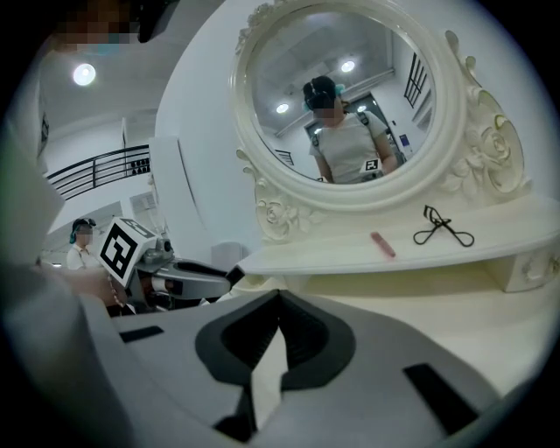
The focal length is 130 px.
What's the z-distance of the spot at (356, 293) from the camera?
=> 21.3 centimetres
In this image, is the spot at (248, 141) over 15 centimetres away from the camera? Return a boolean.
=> true
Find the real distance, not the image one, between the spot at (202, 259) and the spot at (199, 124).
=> 88.7 centimetres
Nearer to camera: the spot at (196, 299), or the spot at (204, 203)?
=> the spot at (196, 299)
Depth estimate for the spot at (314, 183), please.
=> 26.7 centimetres
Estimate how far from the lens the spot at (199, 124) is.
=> 57.3 centimetres
